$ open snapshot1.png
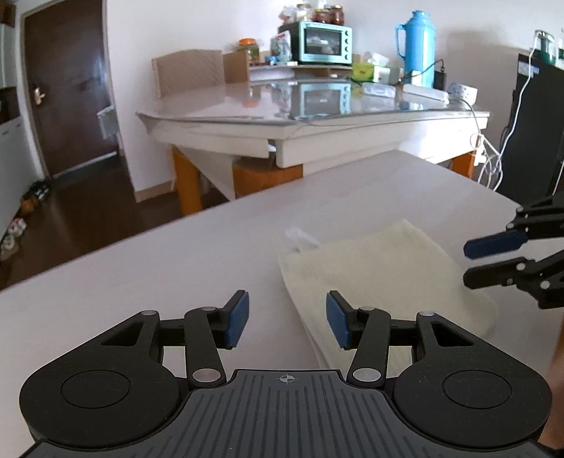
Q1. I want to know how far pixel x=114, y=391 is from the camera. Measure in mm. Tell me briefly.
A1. Estimated at 44 mm.

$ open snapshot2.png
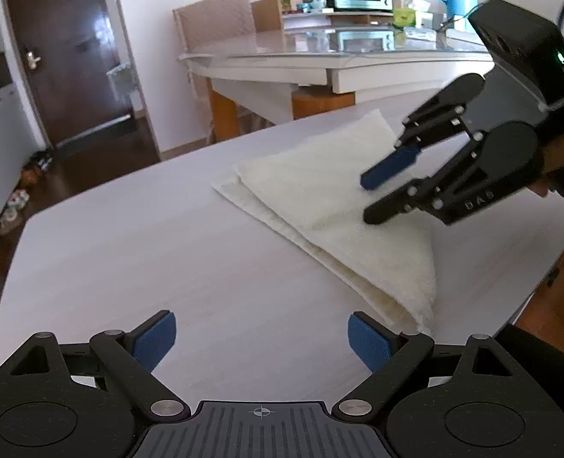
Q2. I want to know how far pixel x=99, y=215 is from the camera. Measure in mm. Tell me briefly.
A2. Close to 315 mm.

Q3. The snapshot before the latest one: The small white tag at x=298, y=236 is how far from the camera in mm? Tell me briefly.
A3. Depth: 287 mm.

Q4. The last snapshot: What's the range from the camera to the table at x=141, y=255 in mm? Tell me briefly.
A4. About 253 mm.

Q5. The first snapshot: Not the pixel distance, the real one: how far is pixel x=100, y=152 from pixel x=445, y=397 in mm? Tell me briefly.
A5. About 3413 mm.

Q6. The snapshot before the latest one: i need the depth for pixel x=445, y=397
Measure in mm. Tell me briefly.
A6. Depth: 42 mm.

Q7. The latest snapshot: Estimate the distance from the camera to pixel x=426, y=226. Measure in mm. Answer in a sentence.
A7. It's roughly 246 mm from the lens.

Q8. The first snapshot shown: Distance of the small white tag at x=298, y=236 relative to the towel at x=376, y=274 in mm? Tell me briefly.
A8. About 94 mm apart.

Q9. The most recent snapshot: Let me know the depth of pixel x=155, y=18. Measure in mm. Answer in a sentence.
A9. That's 1392 mm.

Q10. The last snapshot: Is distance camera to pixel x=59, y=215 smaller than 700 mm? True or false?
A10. true

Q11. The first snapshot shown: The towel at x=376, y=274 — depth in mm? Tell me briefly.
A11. Somewhere near 229 mm.

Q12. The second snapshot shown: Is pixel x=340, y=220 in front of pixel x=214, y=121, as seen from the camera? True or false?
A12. true

